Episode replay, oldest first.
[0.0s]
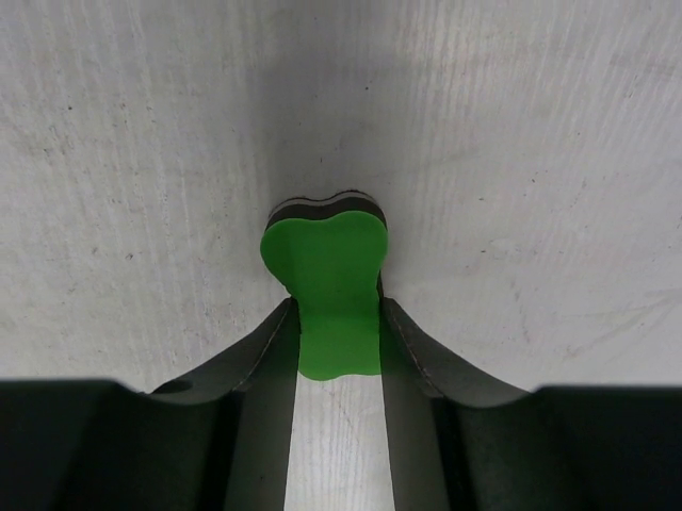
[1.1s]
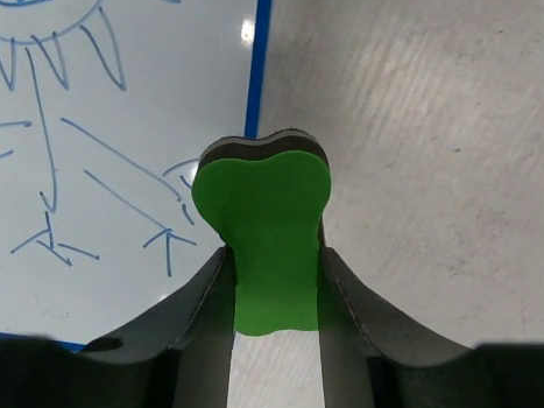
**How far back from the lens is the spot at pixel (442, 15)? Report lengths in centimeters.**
18.4 centimetres from the camera.

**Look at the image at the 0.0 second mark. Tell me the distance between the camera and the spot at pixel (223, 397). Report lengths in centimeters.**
6.3 centimetres or so.

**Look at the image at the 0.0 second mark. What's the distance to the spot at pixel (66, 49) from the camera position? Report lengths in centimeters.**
11.2 centimetres.

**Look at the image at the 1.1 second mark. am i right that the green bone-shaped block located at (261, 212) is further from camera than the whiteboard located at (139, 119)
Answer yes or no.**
no

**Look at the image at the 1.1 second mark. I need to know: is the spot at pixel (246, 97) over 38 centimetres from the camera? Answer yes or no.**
no

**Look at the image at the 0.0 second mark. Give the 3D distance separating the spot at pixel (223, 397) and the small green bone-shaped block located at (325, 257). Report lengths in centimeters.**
That's roughly 7.3 centimetres.

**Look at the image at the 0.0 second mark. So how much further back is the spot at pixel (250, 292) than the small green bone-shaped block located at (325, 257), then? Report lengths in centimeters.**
Around 2.8 centimetres, I think.

